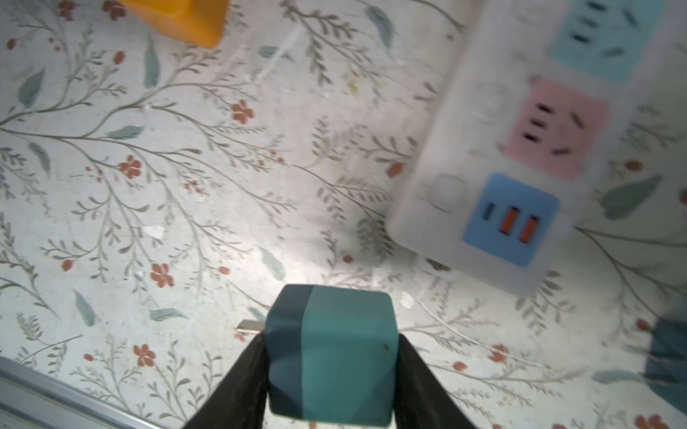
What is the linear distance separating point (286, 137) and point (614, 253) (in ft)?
0.665

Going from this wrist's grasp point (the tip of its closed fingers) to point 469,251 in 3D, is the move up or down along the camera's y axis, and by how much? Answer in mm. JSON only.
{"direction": "up", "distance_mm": 31}

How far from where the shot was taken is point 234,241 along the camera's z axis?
164 mm

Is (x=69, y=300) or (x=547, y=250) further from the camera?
(x=69, y=300)

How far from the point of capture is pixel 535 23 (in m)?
0.105

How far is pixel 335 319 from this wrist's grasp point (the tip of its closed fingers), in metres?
0.021

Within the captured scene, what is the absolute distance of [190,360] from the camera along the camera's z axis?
0.179 metres

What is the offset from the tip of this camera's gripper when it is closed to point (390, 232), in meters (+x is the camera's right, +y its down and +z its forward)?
(0.032, -0.039, 0.029)

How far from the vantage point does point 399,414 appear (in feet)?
0.274

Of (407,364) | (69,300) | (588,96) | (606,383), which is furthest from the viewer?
(69,300)

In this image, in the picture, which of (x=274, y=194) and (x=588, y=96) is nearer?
(x=588, y=96)

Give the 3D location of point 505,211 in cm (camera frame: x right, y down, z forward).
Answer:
(8.3, 0.1, 11.5)

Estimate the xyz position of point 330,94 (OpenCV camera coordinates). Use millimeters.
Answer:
(-1, -65, 146)

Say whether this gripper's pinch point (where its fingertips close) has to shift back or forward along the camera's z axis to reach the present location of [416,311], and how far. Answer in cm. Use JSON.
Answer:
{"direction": "forward", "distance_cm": 6.1}

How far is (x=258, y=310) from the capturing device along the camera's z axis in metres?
0.168

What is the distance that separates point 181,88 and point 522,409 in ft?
0.962

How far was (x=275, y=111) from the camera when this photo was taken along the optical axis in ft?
0.496

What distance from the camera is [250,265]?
16.5cm

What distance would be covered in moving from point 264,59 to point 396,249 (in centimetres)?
13.8

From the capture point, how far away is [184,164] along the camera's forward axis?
0.162 m

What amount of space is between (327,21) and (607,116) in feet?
0.474

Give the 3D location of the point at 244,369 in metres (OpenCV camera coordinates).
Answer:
(-0.026, 0.045, 0.071)

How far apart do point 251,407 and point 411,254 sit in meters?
0.115

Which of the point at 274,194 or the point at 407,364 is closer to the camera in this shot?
the point at 407,364

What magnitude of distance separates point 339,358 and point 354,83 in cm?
13.4

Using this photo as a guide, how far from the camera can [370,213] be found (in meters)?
0.152

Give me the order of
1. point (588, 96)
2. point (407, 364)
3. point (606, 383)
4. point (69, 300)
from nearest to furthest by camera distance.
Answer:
point (407, 364), point (588, 96), point (606, 383), point (69, 300)
